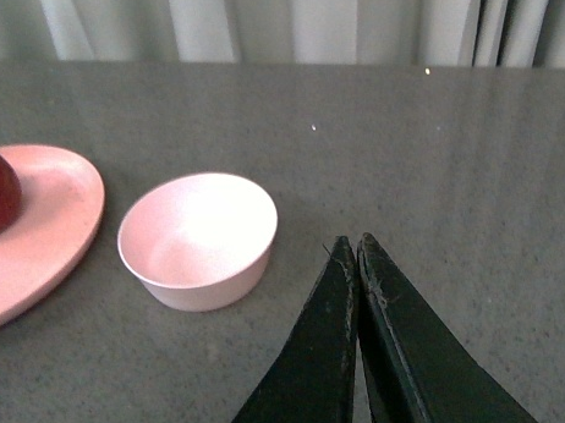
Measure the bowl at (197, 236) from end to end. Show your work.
Physical size ≈ 12.2 cm
Endpoints: (149, 290), (256, 183)
Size in the image = √((256 - 149)² + (290 - 183)²) = 151 px
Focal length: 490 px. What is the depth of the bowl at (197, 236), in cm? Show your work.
Distance from the camera = focal length · physical size / size in the image = 490 · 12.2 / 151 = 39.6 cm
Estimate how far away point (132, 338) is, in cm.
34.6
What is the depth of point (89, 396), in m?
0.311
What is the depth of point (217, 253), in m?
0.408
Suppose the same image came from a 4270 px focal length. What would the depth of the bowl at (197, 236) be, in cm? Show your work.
Distance from the camera = focal length · physical size / size in the image = 4270 · 12.2 / 151 = 345.0 cm
